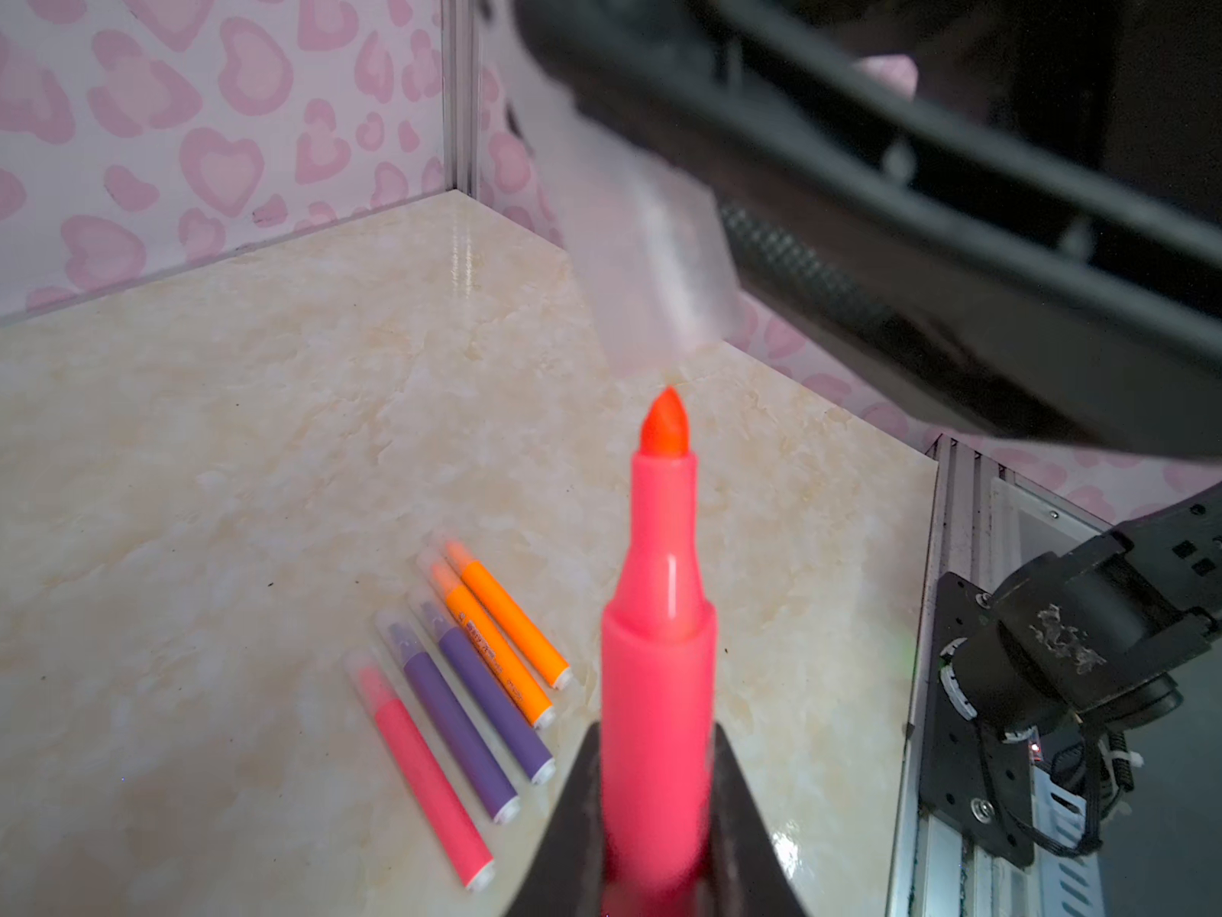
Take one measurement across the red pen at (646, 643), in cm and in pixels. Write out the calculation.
Actual span: about 1.4 cm
Opposite edges: (602, 643), (715, 644)
Span in the image = sqrt((715 - 602)^2 + (644 - 643)^2) = 113 px
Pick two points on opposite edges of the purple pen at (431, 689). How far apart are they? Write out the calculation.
Actual span: about 13.6 cm
Opposite edges: (382, 610), (512, 818)
Span in the image = sqrt((512 - 382)^2 + (818 - 610)^2) = 245 px
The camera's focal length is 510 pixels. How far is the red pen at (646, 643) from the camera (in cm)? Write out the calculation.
Depth = focal length * actual span / span in the image = 510 * 1.4 / 113 = 6.3 cm
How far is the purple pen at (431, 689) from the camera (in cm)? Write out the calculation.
Depth = focal length * actual span / span in the image = 510 * 13.6 / 245 = 28.3 cm
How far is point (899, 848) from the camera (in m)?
0.310
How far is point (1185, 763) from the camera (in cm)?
39.8
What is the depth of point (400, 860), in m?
0.250
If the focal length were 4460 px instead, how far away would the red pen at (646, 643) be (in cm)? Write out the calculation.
Depth = focal length * actual span / span in the image = 4460 * 1.4 / 113 = 55.3 cm
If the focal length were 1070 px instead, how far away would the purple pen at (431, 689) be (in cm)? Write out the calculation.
Depth = focal length * actual span / span in the image = 1070 * 13.6 / 245 = 59.4 cm
